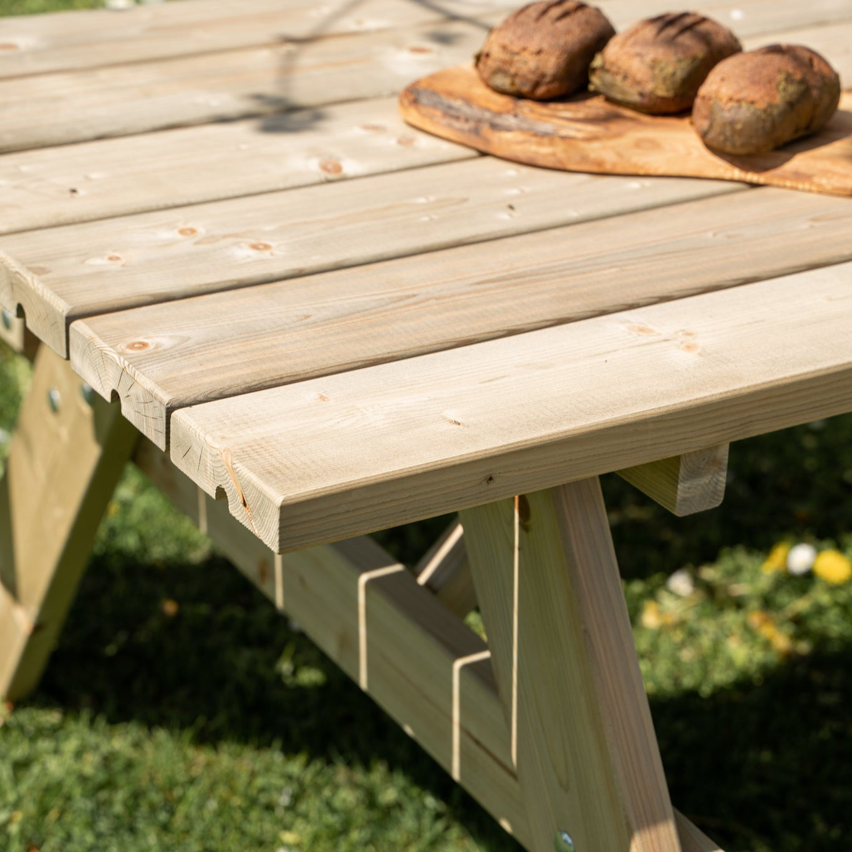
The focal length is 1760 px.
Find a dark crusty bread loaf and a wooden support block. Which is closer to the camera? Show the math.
Dark crusty bread loaf: pixel (660, 62), depth ≈ 192.9 cm
Wooden support block: pixel (683, 479), depth ≈ 149.7 cm
Compare the depths: 149.7 < 192.9
Closer: wooden support block
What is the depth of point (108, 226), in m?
1.75
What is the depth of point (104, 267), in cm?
165.3
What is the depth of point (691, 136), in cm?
192.0
